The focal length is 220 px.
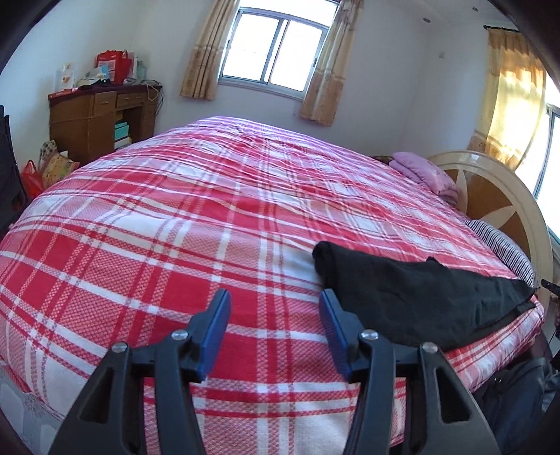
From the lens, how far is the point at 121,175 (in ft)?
0.77

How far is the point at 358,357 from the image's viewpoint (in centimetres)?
6.8

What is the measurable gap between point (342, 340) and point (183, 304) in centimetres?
10.5

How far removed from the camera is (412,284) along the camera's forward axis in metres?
0.22

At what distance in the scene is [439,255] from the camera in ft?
1.25

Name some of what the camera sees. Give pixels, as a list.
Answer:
- wooden desk (98,119)

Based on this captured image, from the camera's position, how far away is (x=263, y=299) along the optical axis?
16.3cm

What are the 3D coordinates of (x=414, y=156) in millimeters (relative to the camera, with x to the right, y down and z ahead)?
(1127, -660, 1344)

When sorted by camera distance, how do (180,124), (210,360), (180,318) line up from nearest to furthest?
(210,360), (180,318), (180,124)

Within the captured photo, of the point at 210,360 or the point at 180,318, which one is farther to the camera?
the point at 180,318

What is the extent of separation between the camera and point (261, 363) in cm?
12.1

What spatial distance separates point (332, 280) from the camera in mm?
189

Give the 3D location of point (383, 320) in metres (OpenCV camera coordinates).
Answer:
(0.097, 0.071, 0.161)

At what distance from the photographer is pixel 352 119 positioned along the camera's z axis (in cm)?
200.0

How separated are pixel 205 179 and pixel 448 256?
1.814 ft

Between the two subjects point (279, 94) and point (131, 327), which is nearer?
point (131, 327)

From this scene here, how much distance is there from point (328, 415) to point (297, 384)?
3.2 cm

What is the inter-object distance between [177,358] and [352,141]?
2.55m
